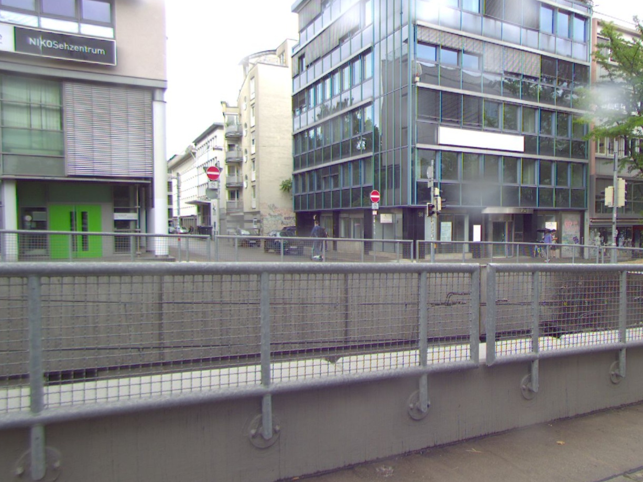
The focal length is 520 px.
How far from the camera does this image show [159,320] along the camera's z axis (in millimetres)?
10295

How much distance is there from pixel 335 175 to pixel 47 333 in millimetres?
29692

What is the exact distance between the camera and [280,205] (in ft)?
180

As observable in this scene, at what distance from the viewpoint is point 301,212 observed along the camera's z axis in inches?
1715

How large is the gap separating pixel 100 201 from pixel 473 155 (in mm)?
19400

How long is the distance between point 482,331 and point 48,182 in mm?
17709

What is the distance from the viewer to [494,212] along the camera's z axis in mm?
30173

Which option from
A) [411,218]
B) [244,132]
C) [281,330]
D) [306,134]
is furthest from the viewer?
[244,132]

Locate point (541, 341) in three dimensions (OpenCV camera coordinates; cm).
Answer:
(649, 286, 1462)

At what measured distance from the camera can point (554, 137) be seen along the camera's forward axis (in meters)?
31.7

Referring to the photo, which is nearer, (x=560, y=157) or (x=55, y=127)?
(x=55, y=127)

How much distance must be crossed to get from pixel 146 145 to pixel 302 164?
19870mm

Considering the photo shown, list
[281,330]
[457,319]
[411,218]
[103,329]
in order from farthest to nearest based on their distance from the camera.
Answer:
[411,218] → [457,319] → [281,330] → [103,329]

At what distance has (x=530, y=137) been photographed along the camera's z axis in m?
30.8

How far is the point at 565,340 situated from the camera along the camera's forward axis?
15.1m

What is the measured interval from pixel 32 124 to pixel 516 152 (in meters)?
24.3

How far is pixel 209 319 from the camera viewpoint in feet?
35.0

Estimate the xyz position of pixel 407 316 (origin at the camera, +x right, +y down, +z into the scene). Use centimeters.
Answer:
(214, 180, 1263)

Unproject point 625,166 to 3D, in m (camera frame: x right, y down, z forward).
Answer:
(18.69, -4.41, 29.76)

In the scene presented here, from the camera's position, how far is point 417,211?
1082 inches

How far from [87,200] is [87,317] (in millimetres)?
13886

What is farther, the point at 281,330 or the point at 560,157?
the point at 560,157

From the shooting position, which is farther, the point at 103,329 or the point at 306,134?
the point at 306,134
